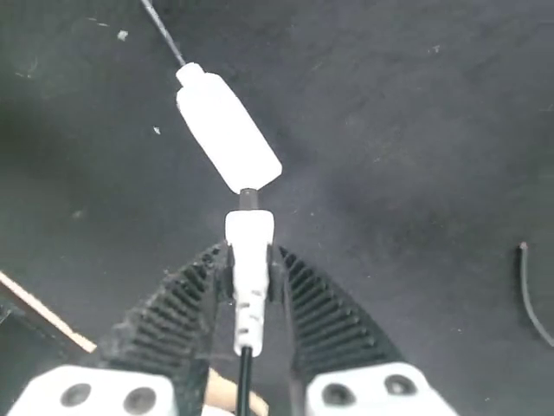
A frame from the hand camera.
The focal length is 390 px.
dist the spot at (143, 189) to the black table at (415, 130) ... 13.4 cm
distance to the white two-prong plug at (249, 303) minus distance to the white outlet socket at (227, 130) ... -2.2 cm
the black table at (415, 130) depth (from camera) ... 18.2 cm
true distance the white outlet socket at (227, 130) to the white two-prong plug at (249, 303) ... 6.1 cm
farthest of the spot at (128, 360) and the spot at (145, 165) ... the spot at (145, 165)
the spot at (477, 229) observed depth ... 20.2 cm
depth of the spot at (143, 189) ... 19.7 cm
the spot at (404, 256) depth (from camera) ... 20.9 cm
